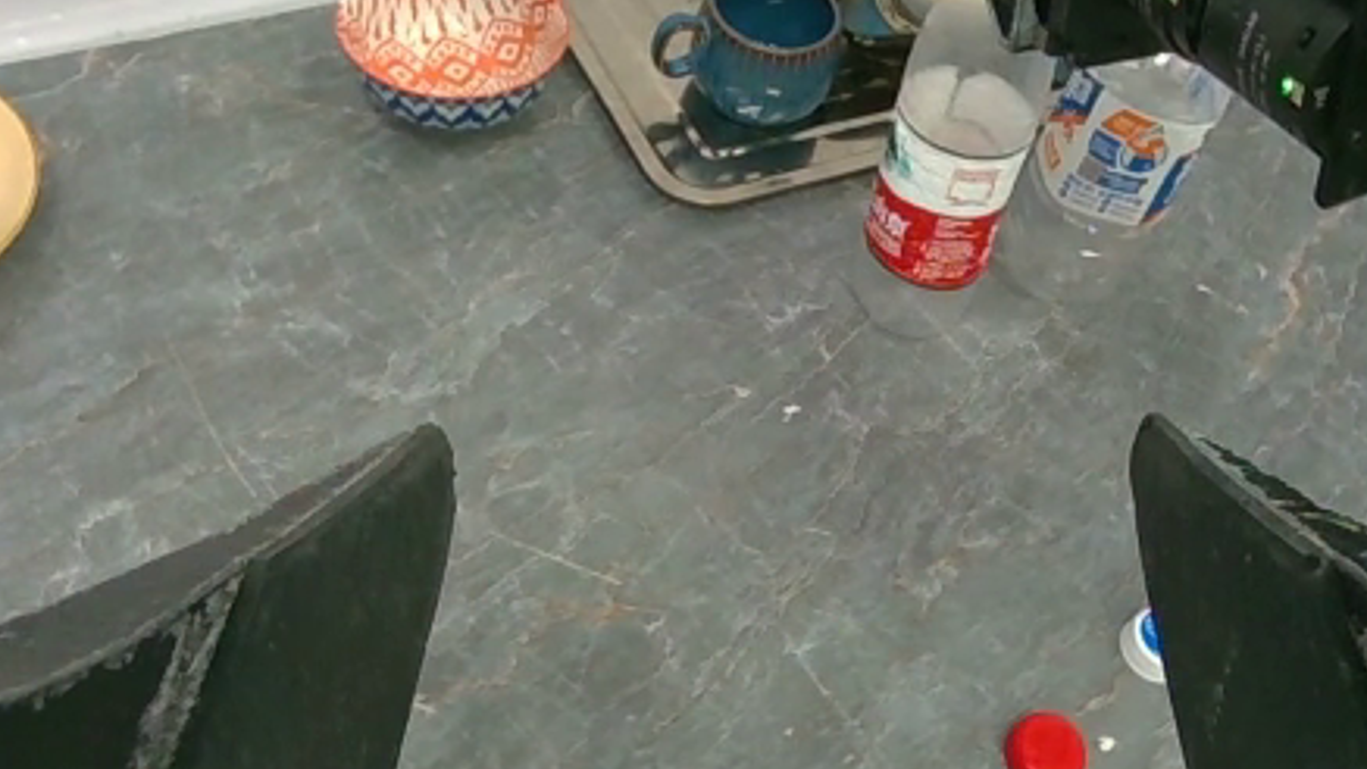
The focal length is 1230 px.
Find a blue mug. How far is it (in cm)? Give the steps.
Pixel: (764, 54)
Edges: (701, 0), (828, 87)
Size in pixels = sqrt((828 - 701)^2 + (87 - 0)^2) = 154 px
Physical size ≈ 8.4 cm
Depth = focal length * physical size / size in pixels = 1230 * 8.4 / 154 = 67.1 cm
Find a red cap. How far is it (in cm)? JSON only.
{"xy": [1043, 748], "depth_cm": 49.6}
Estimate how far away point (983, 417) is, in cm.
60.9
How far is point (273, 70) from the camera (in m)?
0.66
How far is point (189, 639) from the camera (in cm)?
8.6
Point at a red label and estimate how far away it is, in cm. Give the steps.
Pixel: (924, 248)
Edges: (868, 219), (985, 254)
Size in pixels = sqrt((985 - 868)^2 + (254 - 219)^2) = 122 px
Physical size ≈ 6.0 cm
Depth = focal length * physical size / size in pixels = 1230 * 6.0 / 122 = 60.5 cm
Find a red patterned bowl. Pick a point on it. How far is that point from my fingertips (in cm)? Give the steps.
Where the fingertips would meet: at (793, 455), depth ≈ 14.9 cm
Red patterned bowl: at (452, 32), depth ≈ 67.5 cm
Forward = object depth - fingertip depth = 67.5 - 14.9 = 52.6 cm
Right of the fingertips ≈ -19.4 cm
Down from the fingertips ≈ -16.7 cm
Straight-line distance = sqrt(forward^2 + right^2 + down^2) = sqrt(52.6^2 + (-19.4)^2 + (-16.7)^2) = 58.5 cm
